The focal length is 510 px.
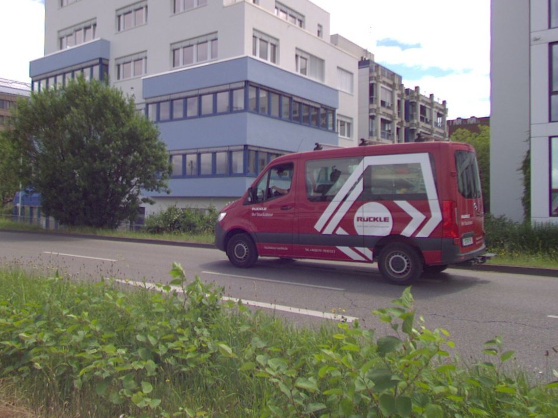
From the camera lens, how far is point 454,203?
8.20 meters

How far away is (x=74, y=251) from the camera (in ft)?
44.0

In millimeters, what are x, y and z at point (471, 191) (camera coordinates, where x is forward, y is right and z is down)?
(8185, 2870, -266)

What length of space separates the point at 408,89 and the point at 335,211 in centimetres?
6370

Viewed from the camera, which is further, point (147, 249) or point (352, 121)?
point (352, 121)

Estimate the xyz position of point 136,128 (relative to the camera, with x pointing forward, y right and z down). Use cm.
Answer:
(1830, -529, -292)

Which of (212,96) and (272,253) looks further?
(212,96)

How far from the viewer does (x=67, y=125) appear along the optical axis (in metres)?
17.7

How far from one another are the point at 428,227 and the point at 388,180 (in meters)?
1.11

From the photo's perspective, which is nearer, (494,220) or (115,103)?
(494,220)

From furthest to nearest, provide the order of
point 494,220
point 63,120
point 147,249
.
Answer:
point 63,120
point 147,249
point 494,220

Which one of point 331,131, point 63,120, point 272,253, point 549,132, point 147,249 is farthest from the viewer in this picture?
point 331,131

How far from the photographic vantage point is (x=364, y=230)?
29.5 feet

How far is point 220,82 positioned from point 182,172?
6.08 meters

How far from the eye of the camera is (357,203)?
9.04 meters

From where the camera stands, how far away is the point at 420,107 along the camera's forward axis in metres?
69.8

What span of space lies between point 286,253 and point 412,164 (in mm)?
2807

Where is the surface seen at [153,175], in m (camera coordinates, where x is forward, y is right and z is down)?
(18.92, -4.79, -1.24)

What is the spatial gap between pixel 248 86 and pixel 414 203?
22186 mm

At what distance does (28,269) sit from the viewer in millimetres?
9953

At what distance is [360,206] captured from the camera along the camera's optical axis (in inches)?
354

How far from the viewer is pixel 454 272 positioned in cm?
824

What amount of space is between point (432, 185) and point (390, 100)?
5551cm
